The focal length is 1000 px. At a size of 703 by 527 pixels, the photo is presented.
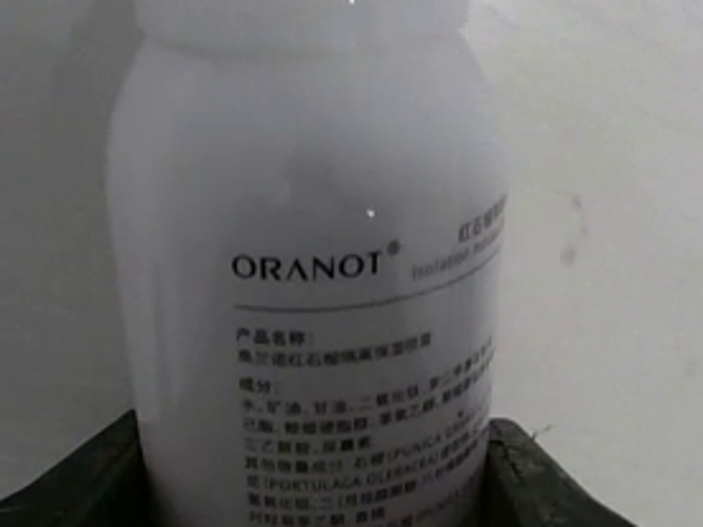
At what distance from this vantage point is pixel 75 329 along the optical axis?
0.139 m

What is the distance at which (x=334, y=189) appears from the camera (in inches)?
3.67

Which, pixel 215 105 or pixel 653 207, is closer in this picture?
pixel 215 105

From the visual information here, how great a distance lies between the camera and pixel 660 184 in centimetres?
15.3

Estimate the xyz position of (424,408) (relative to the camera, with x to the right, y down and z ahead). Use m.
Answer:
(0.008, 0.016, 0.107)

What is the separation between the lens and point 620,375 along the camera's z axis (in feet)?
0.549

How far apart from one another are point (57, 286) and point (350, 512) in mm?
54

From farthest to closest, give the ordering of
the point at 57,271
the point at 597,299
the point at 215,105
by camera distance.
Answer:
the point at 597,299 > the point at 57,271 > the point at 215,105

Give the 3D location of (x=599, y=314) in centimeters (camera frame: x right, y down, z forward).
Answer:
(4.0, 0.8, 16.1)

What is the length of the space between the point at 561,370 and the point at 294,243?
82 mm

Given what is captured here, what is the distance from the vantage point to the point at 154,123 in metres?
0.097

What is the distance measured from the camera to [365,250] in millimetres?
96

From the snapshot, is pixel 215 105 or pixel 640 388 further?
pixel 640 388

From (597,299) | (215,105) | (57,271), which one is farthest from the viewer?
(597,299)

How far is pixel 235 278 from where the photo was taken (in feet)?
0.318

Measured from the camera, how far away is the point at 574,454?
172 millimetres

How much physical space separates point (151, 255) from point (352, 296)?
2.1 cm

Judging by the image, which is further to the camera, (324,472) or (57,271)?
(57,271)

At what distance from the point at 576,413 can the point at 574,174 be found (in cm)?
4.4

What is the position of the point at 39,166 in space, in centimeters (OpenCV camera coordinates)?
(-4.0, -1.2, 12.9)

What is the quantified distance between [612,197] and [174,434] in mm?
78

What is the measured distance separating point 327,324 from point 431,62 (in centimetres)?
2.7

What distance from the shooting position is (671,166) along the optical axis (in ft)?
0.500
